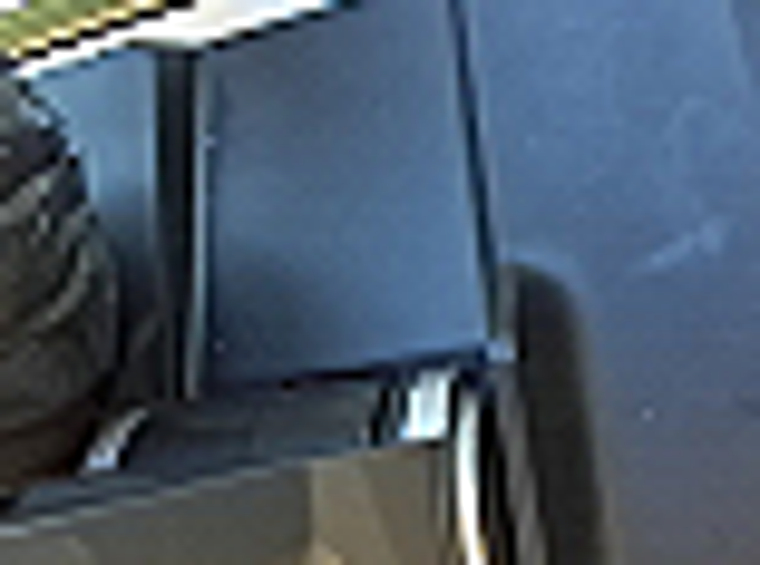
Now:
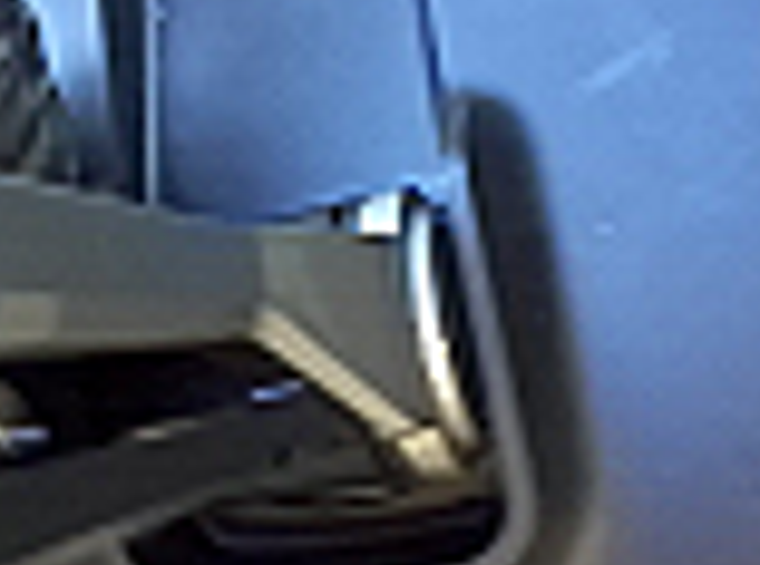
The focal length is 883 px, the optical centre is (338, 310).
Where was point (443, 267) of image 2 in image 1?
[488, 456]
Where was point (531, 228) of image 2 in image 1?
[574, 409]
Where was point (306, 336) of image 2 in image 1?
out of view
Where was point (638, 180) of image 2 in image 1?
[685, 370]
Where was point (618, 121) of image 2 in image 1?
[668, 308]
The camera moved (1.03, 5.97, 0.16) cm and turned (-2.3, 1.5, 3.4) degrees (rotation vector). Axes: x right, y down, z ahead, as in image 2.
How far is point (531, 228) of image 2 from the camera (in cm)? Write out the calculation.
In image 1: (574, 409)
Lens distortion: small
With the camera's turn undone = (574, 409) rotated by (2.3, -1.5, -3.4) degrees = (553, 359)
Disparity in y = 359 - 228 = 131 px
Pixels from centre = 359 - 310 = 49 px
Depth = (focal length * move down - pixels from centre * move ahead) / disparity = (883 * 5.97 - 49 * 0.16) / 131 = (5271.51 - 7.84) / 131 = 5263.67 / 131 = 40.2 cm
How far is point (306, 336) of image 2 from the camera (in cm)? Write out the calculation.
In image 1: out of view, so can't triangulate
Depth by eye ≈ 27.5 cm
